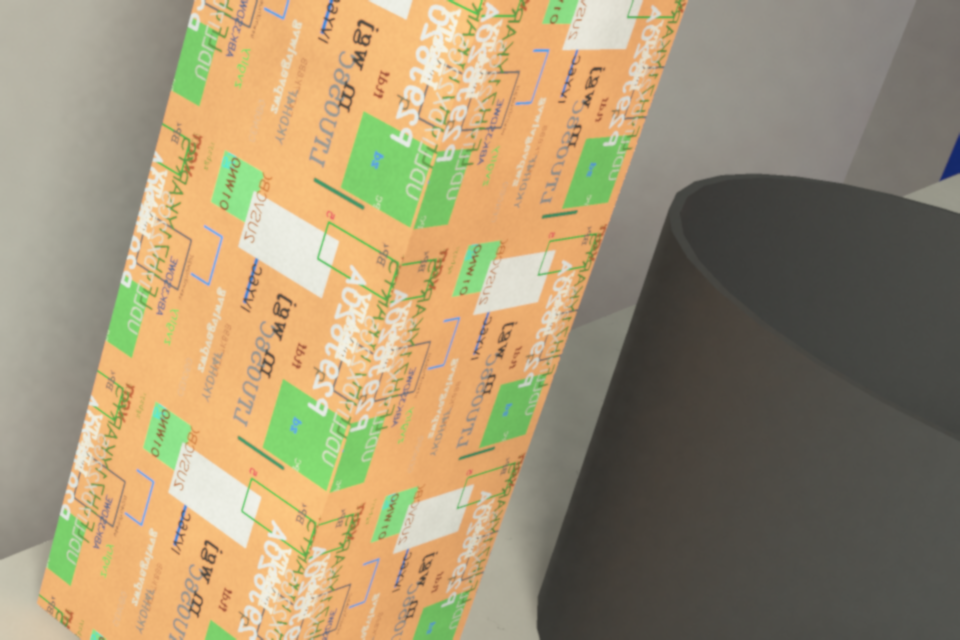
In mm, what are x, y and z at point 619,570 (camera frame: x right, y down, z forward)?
(33, 60, 464)

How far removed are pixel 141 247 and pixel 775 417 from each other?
0.142 metres

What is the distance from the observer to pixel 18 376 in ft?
1.882

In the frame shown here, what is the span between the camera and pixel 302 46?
38.0 cm

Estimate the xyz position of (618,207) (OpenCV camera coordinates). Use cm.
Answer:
(6.7, -5.4, 93.4)

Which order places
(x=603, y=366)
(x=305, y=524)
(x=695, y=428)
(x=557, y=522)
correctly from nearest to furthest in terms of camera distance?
(x=305, y=524), (x=695, y=428), (x=557, y=522), (x=603, y=366)

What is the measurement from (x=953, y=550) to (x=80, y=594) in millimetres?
193

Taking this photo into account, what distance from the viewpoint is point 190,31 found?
397 mm

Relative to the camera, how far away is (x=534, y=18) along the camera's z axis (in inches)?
14.49

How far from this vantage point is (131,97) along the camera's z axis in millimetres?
560

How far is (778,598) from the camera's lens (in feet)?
1.394

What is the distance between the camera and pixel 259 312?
0.395 m

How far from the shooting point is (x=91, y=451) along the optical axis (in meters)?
0.430

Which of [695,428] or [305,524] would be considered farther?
[695,428]

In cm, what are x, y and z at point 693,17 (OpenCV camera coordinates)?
(10.0, -14.2, 90.7)

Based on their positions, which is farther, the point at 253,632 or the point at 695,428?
the point at 695,428

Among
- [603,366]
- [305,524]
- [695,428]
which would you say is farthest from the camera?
[603,366]

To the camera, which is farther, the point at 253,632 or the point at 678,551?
the point at 678,551

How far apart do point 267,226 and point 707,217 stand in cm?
17.3

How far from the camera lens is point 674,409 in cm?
44.9

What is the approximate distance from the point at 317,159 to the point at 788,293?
0.227 metres

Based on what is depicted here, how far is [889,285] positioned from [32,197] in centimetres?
25.2

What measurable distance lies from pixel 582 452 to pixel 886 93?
9.765 ft
